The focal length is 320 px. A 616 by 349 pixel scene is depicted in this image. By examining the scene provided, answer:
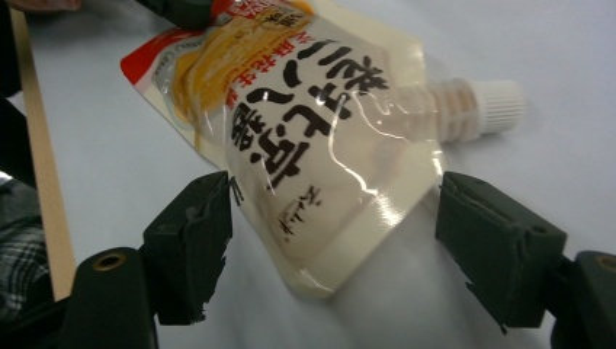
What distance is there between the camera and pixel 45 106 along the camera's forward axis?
0.18 m

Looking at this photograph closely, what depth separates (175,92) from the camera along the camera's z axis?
14.0 centimetres

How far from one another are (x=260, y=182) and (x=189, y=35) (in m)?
0.10

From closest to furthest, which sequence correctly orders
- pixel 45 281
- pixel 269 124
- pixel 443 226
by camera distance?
1. pixel 443 226
2. pixel 269 124
3. pixel 45 281

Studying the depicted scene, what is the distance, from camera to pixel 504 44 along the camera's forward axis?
4.82 inches

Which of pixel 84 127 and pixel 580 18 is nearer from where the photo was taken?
pixel 580 18

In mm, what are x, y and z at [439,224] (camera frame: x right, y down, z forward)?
(43, 16, 102)

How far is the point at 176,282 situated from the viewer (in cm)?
6.6

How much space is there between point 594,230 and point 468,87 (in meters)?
0.06

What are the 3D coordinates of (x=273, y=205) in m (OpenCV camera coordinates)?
(-0.012, 0.011, 0.109)

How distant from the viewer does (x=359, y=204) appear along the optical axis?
102 millimetres

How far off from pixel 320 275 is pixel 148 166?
0.10m

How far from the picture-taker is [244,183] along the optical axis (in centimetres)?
11.7

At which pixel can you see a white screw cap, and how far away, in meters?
[501,106], 0.104 meters

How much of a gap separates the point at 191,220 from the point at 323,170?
0.05 m

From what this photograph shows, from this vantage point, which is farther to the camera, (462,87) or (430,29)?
(430,29)

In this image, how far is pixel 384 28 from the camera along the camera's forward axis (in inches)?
5.15

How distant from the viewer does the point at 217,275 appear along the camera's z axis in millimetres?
82
